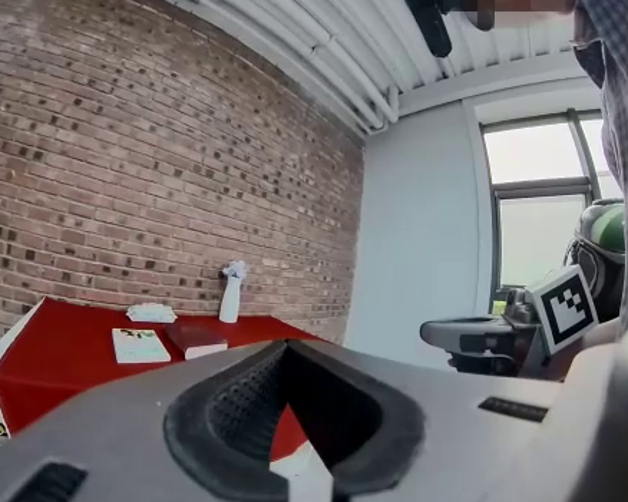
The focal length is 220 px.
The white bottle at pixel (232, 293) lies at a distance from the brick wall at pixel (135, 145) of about 874 mm.
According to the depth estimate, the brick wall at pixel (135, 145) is 724 mm from the camera.
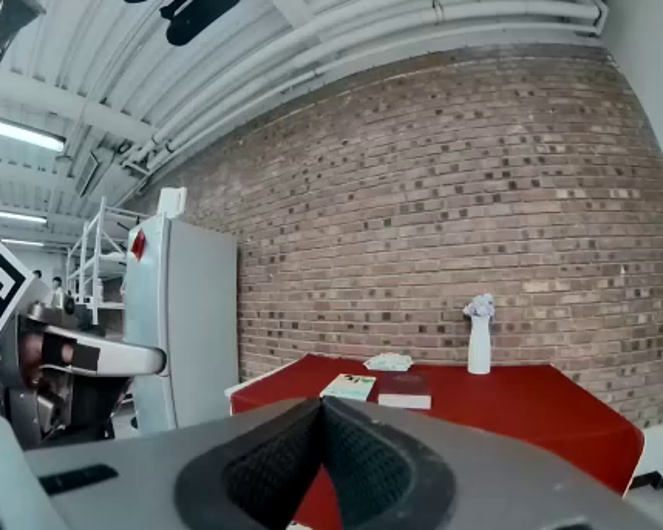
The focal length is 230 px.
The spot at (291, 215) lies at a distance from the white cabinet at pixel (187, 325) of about 879 mm.
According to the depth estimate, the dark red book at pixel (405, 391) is 621 mm from the camera.
